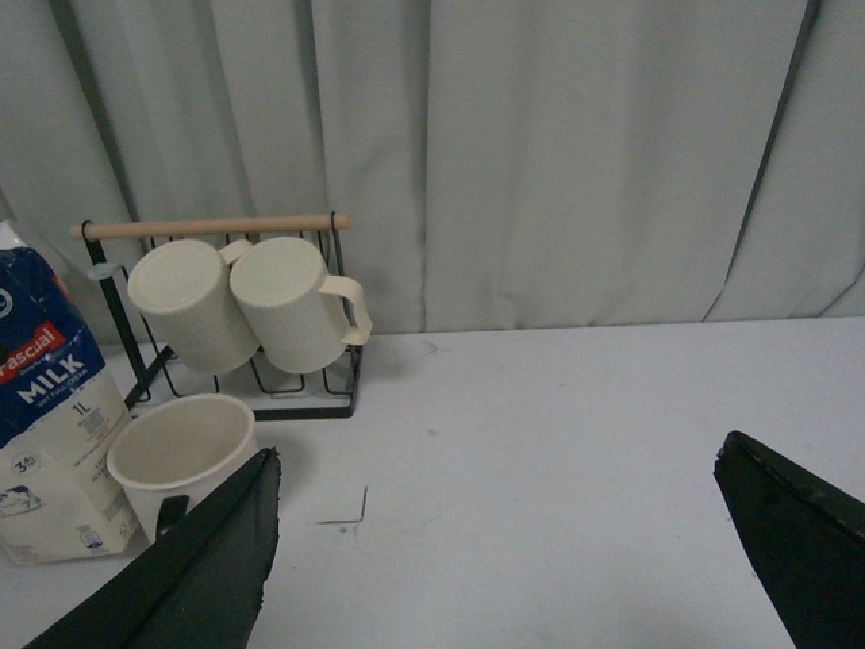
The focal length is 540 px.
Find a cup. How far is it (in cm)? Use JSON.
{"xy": [181, 438], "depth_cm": 40.5}
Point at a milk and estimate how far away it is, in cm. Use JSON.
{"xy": [49, 433], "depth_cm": 31.5}
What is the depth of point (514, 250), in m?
0.565
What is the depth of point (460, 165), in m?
0.500
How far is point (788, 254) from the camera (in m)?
0.575
